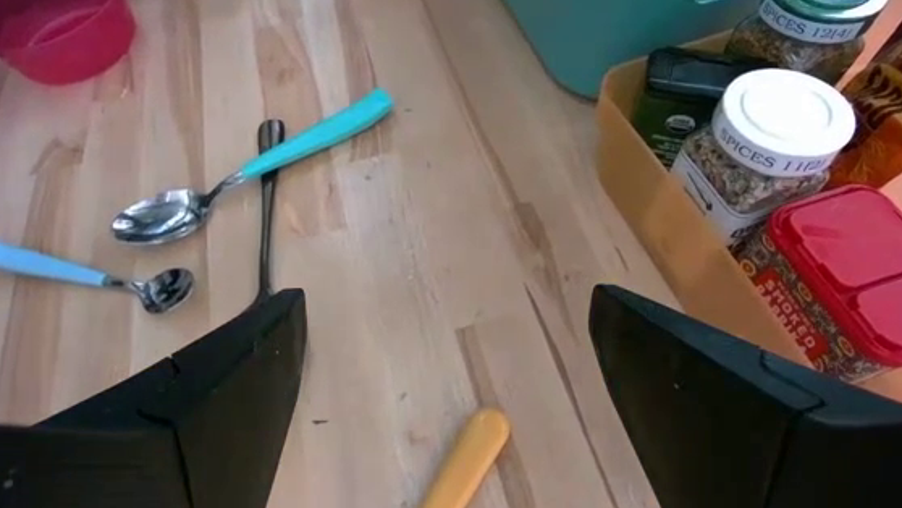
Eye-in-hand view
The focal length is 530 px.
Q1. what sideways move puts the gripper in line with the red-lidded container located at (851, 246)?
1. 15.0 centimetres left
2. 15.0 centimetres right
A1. 2

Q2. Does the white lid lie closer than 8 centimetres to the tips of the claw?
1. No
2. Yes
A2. 1

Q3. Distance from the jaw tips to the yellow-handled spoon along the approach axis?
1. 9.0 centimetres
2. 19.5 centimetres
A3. 1

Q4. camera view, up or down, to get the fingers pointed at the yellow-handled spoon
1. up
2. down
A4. 2

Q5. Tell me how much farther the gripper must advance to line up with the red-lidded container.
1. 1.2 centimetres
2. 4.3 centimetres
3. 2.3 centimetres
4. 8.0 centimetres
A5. 4

